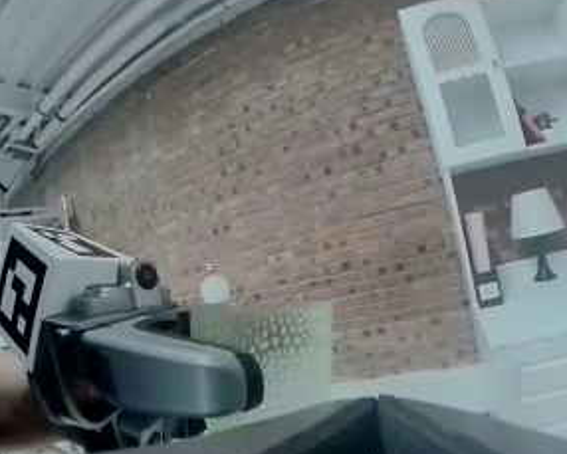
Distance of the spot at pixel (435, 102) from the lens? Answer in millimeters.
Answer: 909
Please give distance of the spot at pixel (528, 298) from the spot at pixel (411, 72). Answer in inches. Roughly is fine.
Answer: 44
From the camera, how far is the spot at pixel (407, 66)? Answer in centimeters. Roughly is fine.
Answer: 124
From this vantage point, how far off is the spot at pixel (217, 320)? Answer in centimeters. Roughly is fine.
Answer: 14
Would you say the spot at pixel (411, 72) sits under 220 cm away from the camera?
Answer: Yes.
